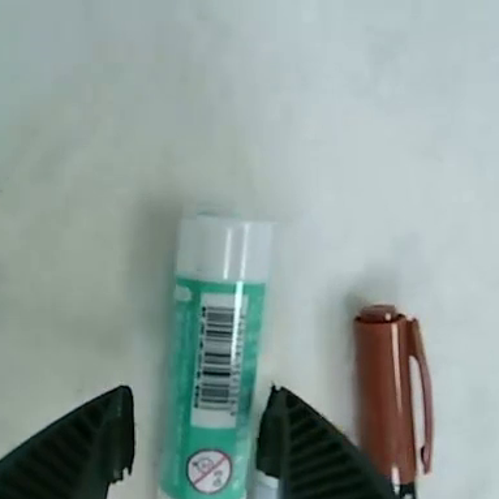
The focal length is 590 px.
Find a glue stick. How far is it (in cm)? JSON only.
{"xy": [220, 300], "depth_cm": 13.2}
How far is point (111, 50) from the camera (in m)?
0.13
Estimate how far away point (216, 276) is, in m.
0.13
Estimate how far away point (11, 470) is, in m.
0.10
